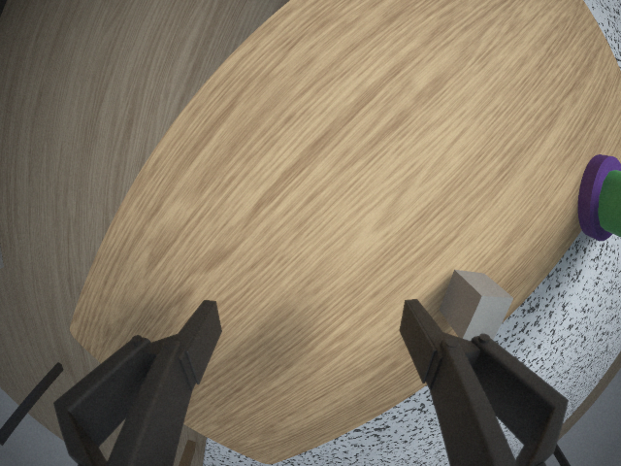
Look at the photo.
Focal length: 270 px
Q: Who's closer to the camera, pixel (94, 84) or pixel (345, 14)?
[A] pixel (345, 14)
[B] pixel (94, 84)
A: [A] pixel (345, 14)
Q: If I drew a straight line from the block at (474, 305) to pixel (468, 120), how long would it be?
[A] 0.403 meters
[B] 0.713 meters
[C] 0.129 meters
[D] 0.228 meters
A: [C] 0.129 meters
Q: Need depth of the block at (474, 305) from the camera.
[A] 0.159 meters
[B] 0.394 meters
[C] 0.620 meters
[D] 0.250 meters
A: [A] 0.159 meters
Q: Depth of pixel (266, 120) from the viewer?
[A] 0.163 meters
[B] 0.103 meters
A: [A] 0.163 meters
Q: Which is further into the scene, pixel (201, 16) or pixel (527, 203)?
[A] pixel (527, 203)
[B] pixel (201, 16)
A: [B] pixel (201, 16)
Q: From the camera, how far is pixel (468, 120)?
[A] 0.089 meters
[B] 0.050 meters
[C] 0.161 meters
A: [C] 0.161 meters
